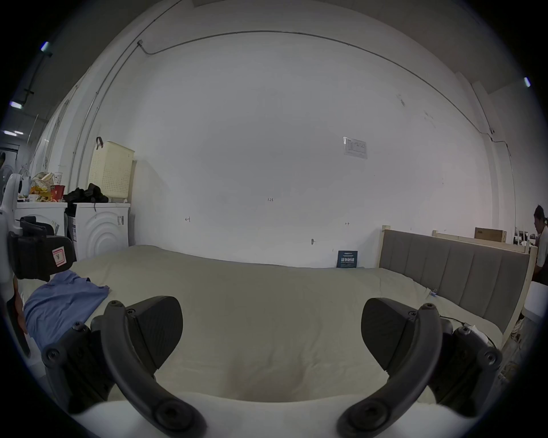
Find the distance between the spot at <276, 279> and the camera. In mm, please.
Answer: 855 mm.
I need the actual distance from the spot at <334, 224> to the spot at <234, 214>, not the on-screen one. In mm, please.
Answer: 755 mm.
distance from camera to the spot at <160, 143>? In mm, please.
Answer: 1141 mm.
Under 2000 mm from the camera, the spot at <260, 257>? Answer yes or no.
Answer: Yes.
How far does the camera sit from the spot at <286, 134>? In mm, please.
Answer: 1147 mm.
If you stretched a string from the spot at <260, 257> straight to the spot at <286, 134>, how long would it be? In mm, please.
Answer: 962 mm.
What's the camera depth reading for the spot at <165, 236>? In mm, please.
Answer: 1166 mm.
